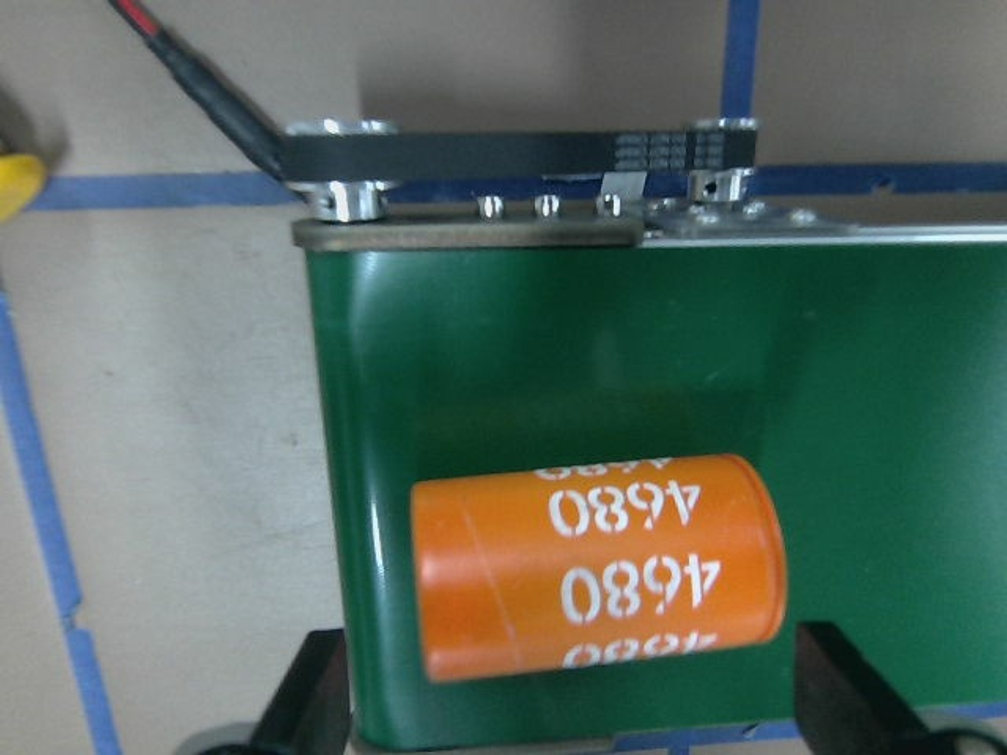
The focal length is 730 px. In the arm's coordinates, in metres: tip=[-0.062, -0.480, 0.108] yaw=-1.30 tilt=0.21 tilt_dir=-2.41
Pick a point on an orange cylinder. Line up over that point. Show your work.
Orange cylinder: at (564, 567)
Spot straight below the gripper: (564, 641)
Offset right in the image ≈ 0.000 m
Offset up in the image ≈ 0.018 m
Image right, in the arm's axes = (cos(yaw), sin(yaw)) = (cos(-1.30), sin(-1.30)) = (0.267, -0.964)
Image up, in the arm's axes = (-sin(yaw), cos(yaw)) = (0.964, 0.267)
Move = offset right × image right + offset up × image up = 0.000 × (0.267, -0.964) + 0.018 × (0.964, 0.267) = (0.017, 0.005) m
Target = tip + move = (-0.062, -0.480) + (0.017, 0.005) = (-0.045, -0.475) m
Length of the move = √(0.017² + 0.005²) = 0.018 m
Lined up already (within 0.02 m)? 0.018 < 0.02, so yes
